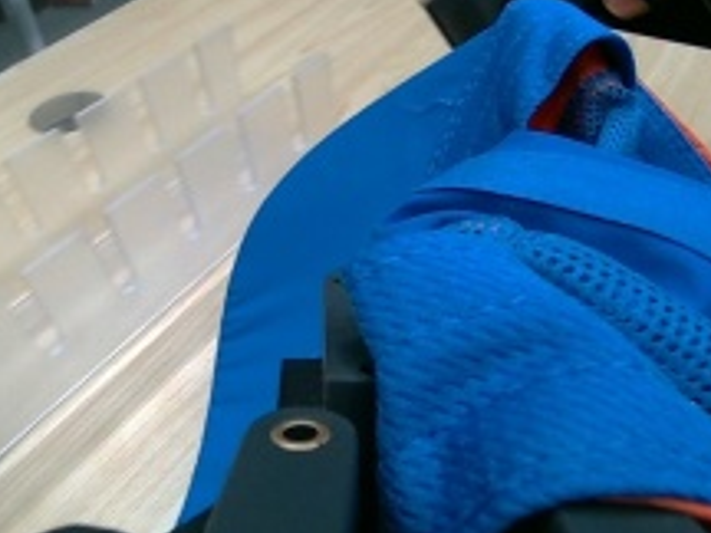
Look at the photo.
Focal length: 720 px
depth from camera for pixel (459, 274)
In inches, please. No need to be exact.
Around 3 in.
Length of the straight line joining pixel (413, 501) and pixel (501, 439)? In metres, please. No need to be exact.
Just about 0.01 m.
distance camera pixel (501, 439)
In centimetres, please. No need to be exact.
Somewhere near 7 cm.
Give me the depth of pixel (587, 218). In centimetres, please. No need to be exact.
12 cm from the camera.
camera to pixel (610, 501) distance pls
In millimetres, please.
65 mm.
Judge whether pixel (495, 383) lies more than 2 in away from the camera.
Yes
